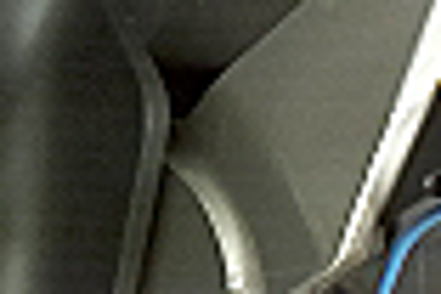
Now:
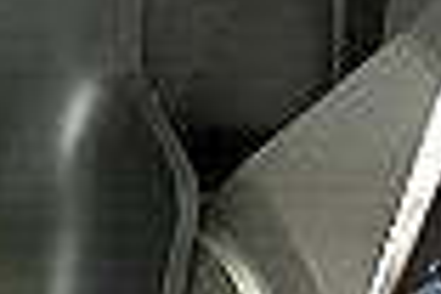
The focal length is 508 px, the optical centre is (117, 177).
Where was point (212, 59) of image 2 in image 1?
out of view
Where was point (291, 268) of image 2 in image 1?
[268, 192]
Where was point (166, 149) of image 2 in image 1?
[135, 62]
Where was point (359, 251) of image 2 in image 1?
[343, 167]
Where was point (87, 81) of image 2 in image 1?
out of view
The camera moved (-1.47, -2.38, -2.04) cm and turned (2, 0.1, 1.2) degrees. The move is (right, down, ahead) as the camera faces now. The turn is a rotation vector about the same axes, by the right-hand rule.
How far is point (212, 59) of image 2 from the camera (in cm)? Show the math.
Match in image 1: out of view, so can't triangulate
Depth ~ 28.4 cm
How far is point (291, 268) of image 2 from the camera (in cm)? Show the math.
Match in image 1: (268, 192)
Lens distortion: small
With the camera's turn undone = (268, 192) rotated by (-2, -0.1, -1.2) degrees = (268, 207)
Disparity in y = 207 - 268 = -61 px
Pixels from centre = 207 - 177 = 30 px
Depth = (focal length * move down - pixels from centre * move ahead) / disparity = (508 * (-2.38) - 30 * (-2.04)) / (-61) = (-1209.04 - (-61.2)) / (-61) = -1147.84 / (-61) = 18.8 cm
